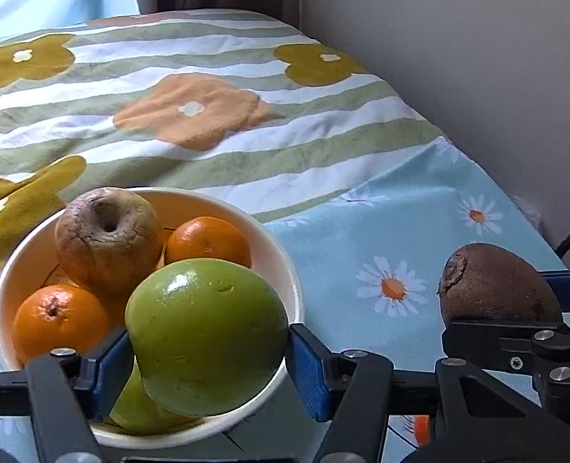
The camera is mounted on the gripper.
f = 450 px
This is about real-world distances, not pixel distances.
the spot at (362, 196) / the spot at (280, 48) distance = 756 mm.
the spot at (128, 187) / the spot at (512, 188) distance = 804 mm.
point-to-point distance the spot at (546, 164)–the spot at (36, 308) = 939 mm.
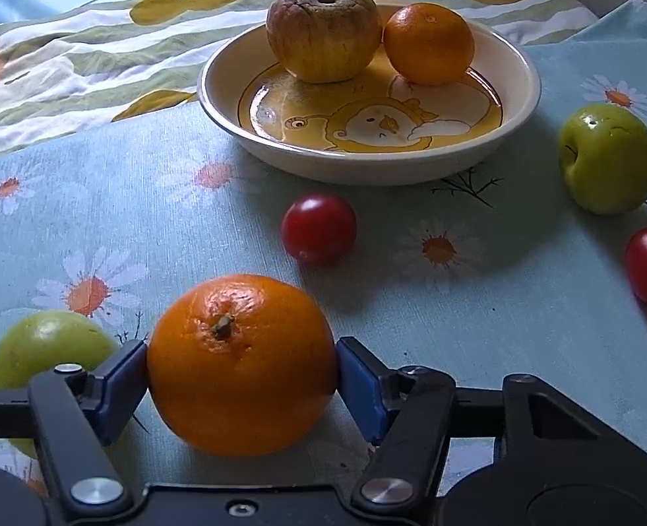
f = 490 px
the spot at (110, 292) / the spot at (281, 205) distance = 93 mm.
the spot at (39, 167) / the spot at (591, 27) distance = 513 mm.
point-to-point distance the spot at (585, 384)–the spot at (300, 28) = 234 mm.
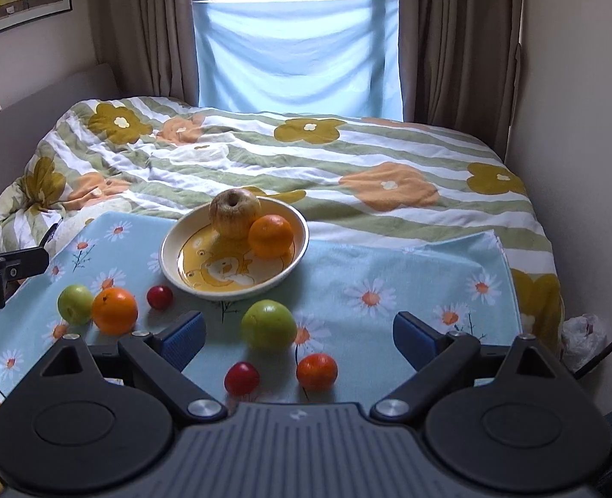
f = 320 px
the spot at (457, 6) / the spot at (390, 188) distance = 953 mm.
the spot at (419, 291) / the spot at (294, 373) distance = 184 mm.
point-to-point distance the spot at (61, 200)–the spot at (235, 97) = 1110 mm.
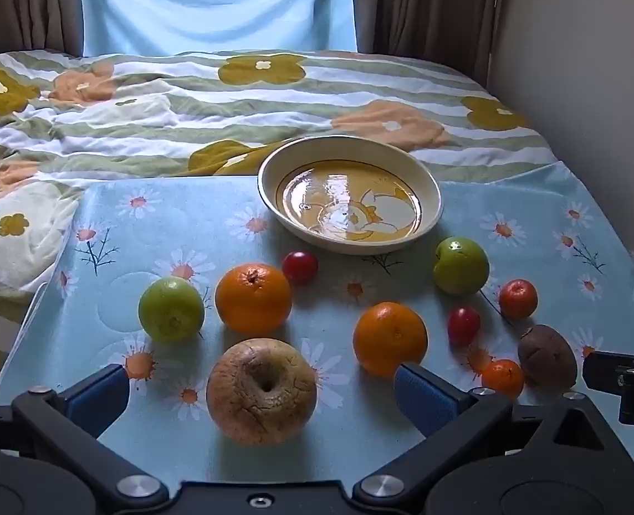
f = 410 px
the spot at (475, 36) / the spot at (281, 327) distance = 1567 mm.
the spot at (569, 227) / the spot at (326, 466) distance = 441 mm.
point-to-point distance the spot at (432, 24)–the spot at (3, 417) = 1718 mm.
